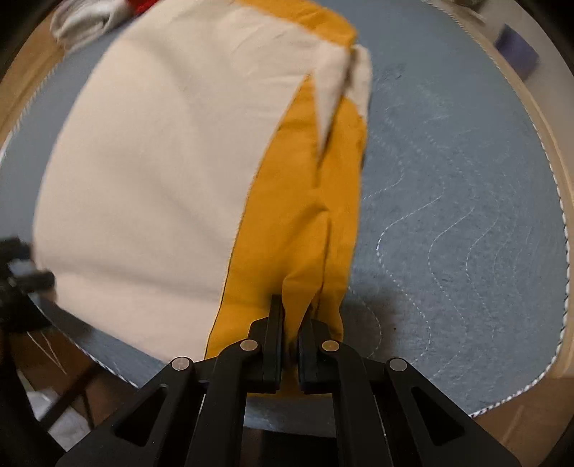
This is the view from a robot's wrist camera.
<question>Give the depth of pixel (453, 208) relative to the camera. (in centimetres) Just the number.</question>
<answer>14.3</answer>
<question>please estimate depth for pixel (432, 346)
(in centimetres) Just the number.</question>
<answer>12.3</answer>
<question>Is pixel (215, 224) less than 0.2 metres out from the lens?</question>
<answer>Yes</answer>
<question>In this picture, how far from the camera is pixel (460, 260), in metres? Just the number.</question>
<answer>0.135</answer>
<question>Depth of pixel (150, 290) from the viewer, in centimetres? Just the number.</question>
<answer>13.2</answer>
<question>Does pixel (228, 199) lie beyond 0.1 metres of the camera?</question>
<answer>Yes</answer>
